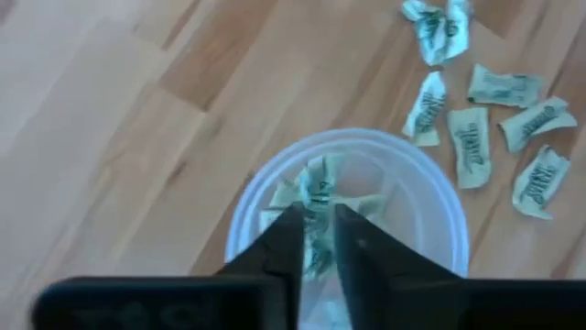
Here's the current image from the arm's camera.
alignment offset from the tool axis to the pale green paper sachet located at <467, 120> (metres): 0.122 to the right, then 0.012 up
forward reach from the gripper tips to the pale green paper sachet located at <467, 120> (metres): 0.129
